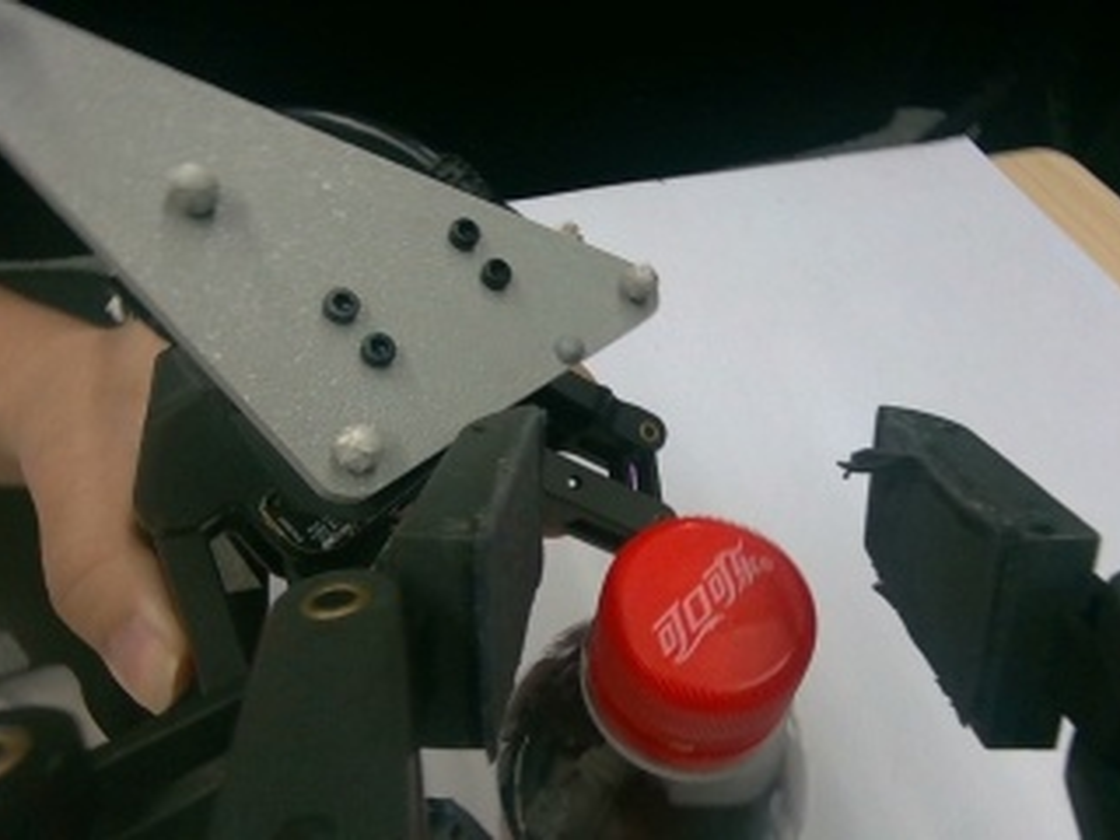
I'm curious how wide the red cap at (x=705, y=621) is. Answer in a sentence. Width-wise, the red cap at (x=705, y=621) comes in at 0.029 m.
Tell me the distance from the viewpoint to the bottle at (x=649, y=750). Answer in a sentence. The camera sees the bottle at (x=649, y=750) at a depth of 0.108 m.
